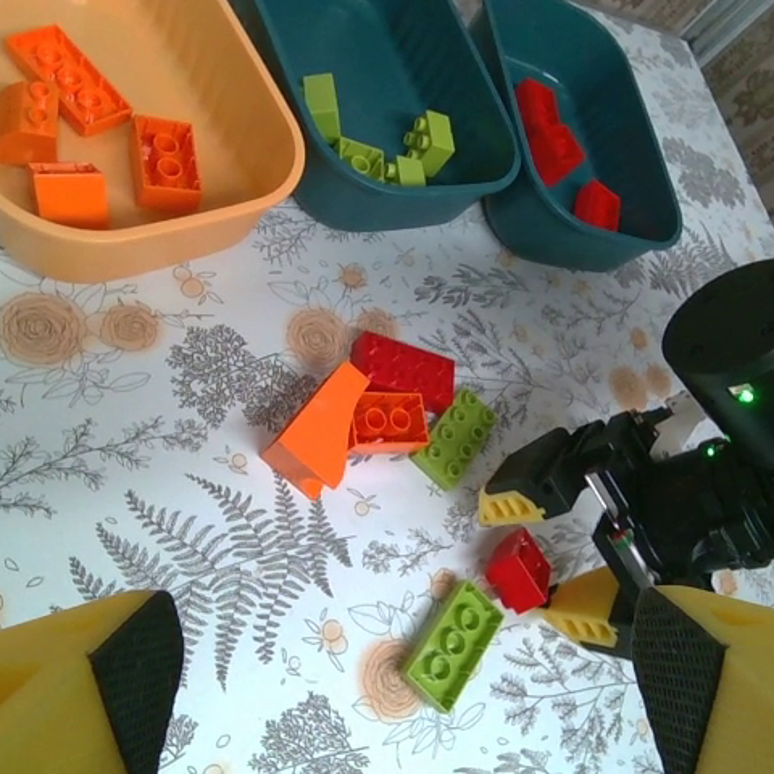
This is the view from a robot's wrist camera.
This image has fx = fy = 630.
Suppose you trimmed away the left half of the picture. Would most of the orange tub at x=179, y=57 remain? Answer in JSON.
=> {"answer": "no"}
Should a stitched panorama frame go on the left or right edge to reveal more space on the side of the gripper opposite the small orange lego at x=24, y=120? Answer in JSON.
=> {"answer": "right"}
If the robot grabbed at the view's centre and missed the orange tub at x=179, y=57, which way should the next attempt move, left or right? Answer in JSON.
=> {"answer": "left"}
To switch this shot from landscape to portrait, suppose you rotate it a quarter turn to the left, counterclockwise. Would the small orange lego at x=24, y=120 then sit below or above the green brick at x=447, y=653? Answer in JSON.
=> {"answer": "below"}
